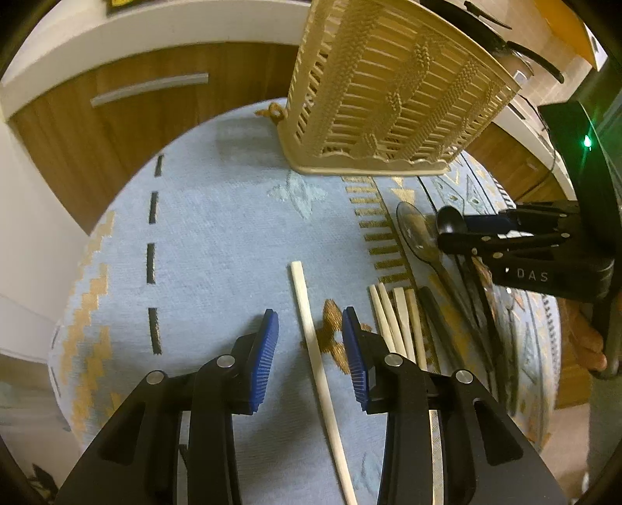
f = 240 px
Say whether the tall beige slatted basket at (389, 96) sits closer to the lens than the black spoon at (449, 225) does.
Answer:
Yes.
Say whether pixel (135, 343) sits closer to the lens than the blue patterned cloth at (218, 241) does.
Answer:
Yes.
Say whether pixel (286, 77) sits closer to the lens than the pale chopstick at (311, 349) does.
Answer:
No.
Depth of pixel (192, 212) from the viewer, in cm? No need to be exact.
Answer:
Around 14 cm.
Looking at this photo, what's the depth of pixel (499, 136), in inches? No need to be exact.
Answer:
14 in.
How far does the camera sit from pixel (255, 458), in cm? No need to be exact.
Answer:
Approximately 9 cm.
